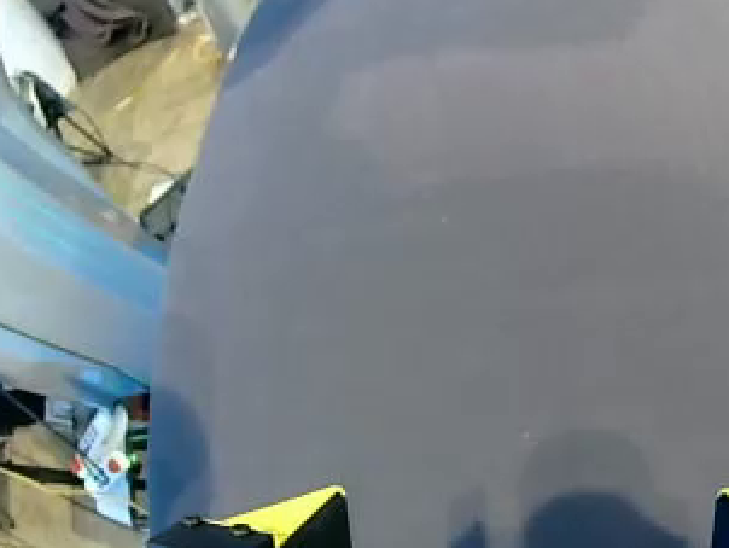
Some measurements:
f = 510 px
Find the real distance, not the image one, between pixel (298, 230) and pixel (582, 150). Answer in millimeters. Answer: Around 207 mm.
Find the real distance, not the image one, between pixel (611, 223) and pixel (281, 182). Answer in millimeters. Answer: Around 251 mm.
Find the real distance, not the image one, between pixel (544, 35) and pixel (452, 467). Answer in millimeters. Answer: Around 327 mm.
